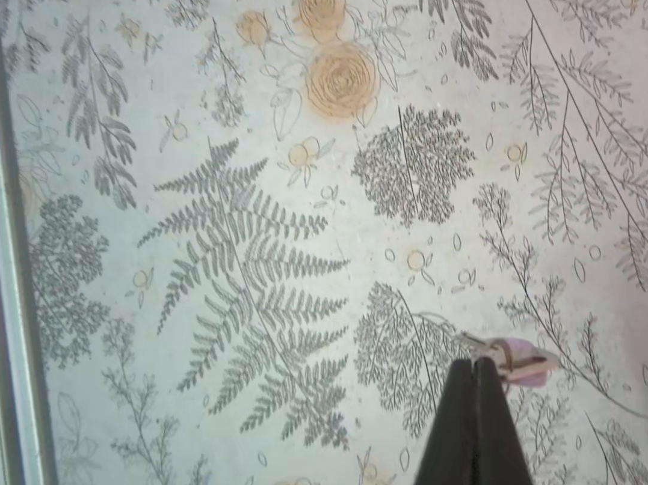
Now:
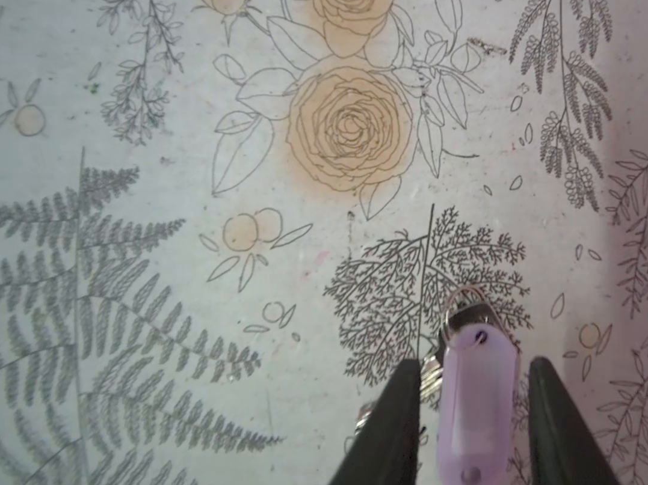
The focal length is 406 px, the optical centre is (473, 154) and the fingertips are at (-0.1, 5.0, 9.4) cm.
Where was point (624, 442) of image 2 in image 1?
[554, 210]
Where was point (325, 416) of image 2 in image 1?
[370, 241]
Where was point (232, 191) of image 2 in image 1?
[288, 135]
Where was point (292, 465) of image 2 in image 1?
[359, 273]
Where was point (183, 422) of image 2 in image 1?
[295, 265]
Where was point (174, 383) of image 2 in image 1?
[285, 245]
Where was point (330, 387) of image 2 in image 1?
[368, 225]
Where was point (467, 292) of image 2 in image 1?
[432, 150]
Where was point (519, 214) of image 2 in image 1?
[451, 96]
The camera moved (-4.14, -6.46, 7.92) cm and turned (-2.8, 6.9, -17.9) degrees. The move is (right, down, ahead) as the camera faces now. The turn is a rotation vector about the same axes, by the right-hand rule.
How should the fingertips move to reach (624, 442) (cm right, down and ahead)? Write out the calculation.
Match in image 1: (554, 210)
Lens distortion: small
Without the rotation = (554, 210) rotated by (2.8, -6.9, 17.9) degrees = (487, 204)
Disparity in y = 204 − 442 = -238 px
Pixels from centre = 204 − 154 = 50 px
Depth = (focal length × move down − pixels from centre × move ahead) / disparity = (406 × (-6.46) − 50 × 7.92) / (-238) = (-2622.76 − 396) / (-238) = -3018.76 / (-238) = 12.7 cm
Right of the camera ≈ 4.7 cm
Down from the camera ≈ 8.5 cm
From the fingertips = (right, down, depth) − fingertips = (4.7, 8.5, 12.7) − (-0.1, 5.0, 9.4) = (4.8, 3.5, 3.3) cm
Is that point where the fingertips would close? no
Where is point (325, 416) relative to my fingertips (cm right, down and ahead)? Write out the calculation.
Match in image 1: (370, 241)
Lens distortion: small
Without the rotation = (370, 241) rotated by (2.8, -6.9, 17.9) degrees = (298, 179)
Disparity in y = 179 − 416 = -237 px
Pixels from centre = 179 − 154 = 25 px
Depth = (focal length × move down − pixels from centre × move ahead) / disparity = (406 × (-6.46) − 25 × 7.92) / (-237) = (-2622.76 − 198) / (-237) = -2820.76 / (-237) = 11.9 cm
Right of the camera ≈ -4.3 cm
Down from the camera ≈ 7.2 cm
From the fingertips = (right, down, depth) − fingertips = (-4.3, 7.2, 11.9) − (-0.1, 5.0, 9.4) = (-4.2, 2.2, 2.5) cm
Is that point where the fingertips would close? no
